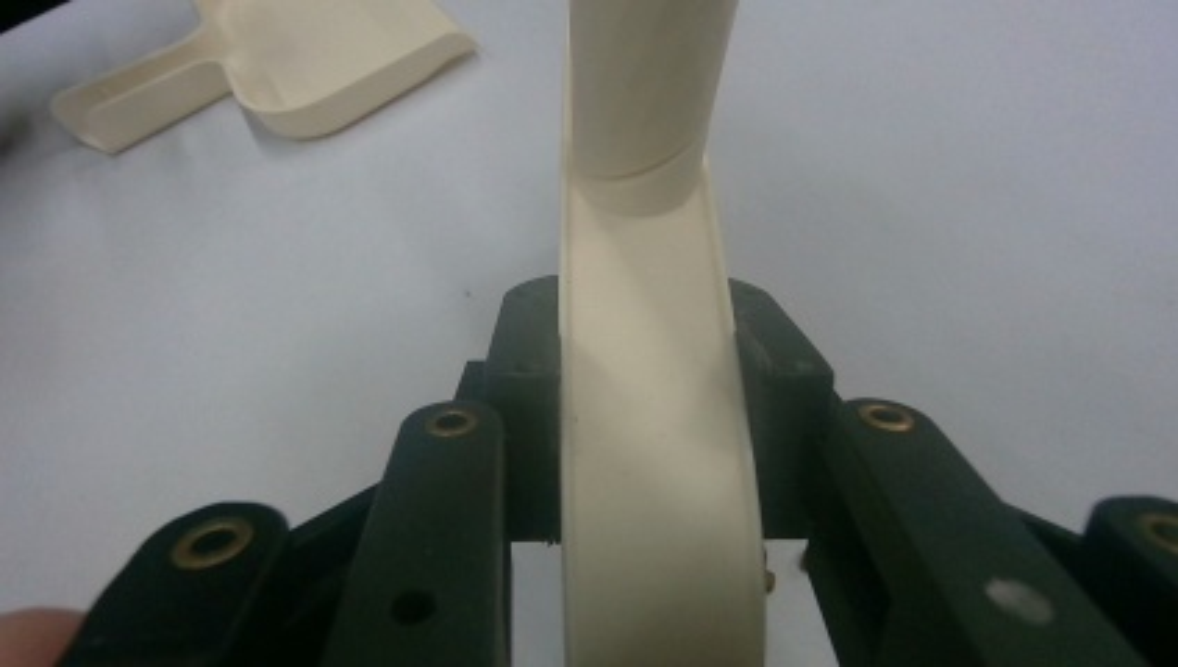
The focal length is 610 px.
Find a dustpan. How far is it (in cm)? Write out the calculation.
Location: (312, 59)
Endpoints: (93, 81), (462, 54)
Apparent span = sqrt((462 - 93)**2 + (81 - 54)**2) = 370 px
Physical span ~ 17.8 cm
Depth = focal length * physical span / apparent span = 610 * 17.8 / 370 = 29.3 cm
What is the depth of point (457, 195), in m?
0.238
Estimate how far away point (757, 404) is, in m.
0.080
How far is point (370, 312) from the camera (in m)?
0.216
